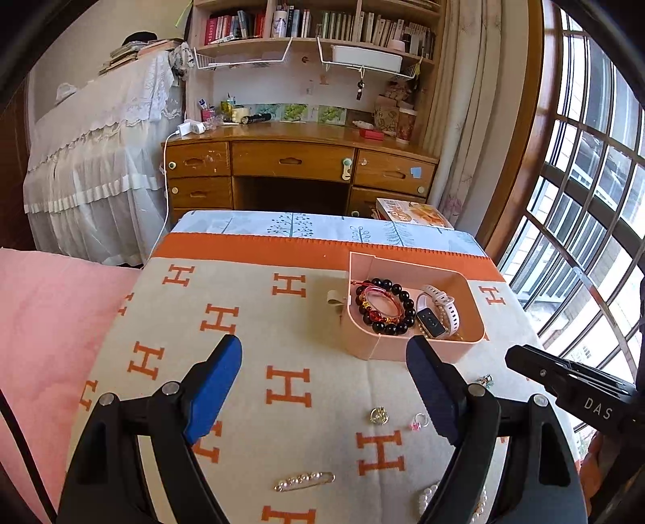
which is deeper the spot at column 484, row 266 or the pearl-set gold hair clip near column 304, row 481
spot at column 484, row 266
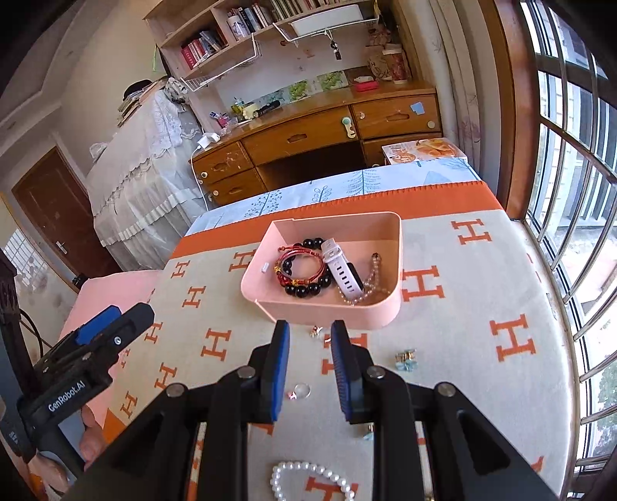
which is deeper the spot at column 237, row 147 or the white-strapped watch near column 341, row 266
spot at column 237, row 147
